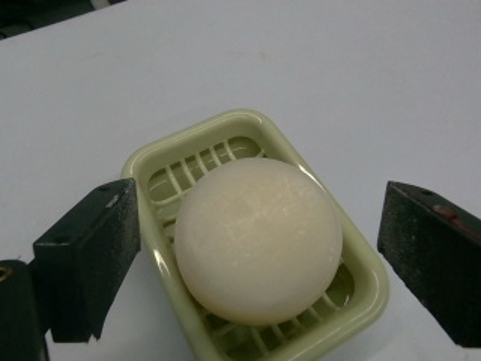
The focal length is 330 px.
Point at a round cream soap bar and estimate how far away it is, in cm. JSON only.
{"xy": [259, 235], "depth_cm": 12.0}
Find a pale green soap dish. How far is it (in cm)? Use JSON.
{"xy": [236, 136], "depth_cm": 18.0}
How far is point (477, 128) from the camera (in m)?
0.21
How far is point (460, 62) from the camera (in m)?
0.24
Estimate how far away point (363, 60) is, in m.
0.24
